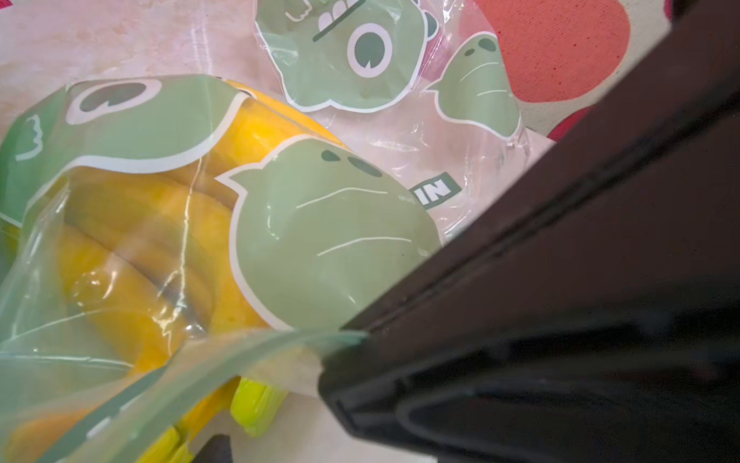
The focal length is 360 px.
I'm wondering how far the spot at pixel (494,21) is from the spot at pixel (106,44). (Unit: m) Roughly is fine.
About 0.44 meters.
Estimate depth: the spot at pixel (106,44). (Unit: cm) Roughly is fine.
That's 37 centimeters.
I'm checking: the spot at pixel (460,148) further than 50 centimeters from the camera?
no
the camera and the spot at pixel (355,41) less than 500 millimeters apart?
yes
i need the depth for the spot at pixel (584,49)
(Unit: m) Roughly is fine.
Somewhere near 0.44 meters.
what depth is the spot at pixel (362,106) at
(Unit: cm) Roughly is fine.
That's 39 centimeters.
